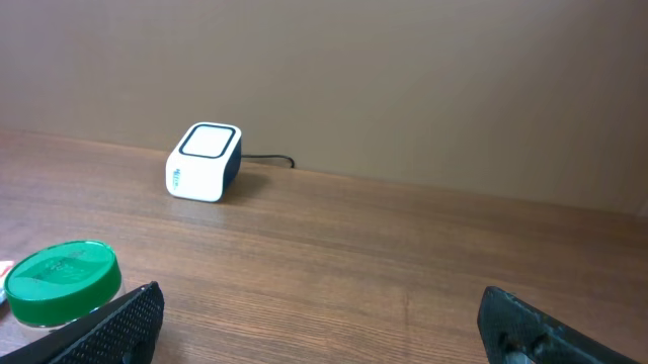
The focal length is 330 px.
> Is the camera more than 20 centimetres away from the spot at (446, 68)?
yep
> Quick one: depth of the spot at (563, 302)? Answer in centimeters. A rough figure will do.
about 37 centimetres
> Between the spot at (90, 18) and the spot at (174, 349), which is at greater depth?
the spot at (90, 18)
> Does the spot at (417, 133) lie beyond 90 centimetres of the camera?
nope
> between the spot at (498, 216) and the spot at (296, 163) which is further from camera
the spot at (296, 163)
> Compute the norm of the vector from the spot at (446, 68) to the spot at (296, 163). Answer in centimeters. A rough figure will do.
about 31 centimetres
